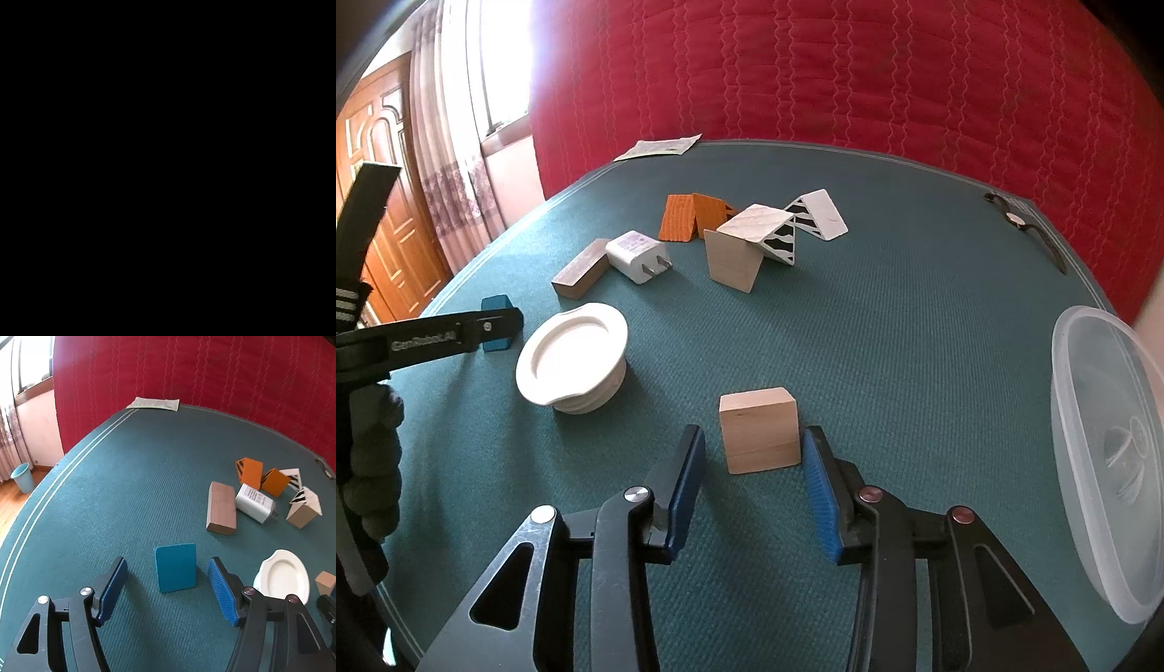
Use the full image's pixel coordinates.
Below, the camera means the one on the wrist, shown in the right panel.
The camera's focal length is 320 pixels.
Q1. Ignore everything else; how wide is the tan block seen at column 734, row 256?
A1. 3.4 cm

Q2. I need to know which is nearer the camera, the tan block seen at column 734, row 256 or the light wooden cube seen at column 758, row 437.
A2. the light wooden cube

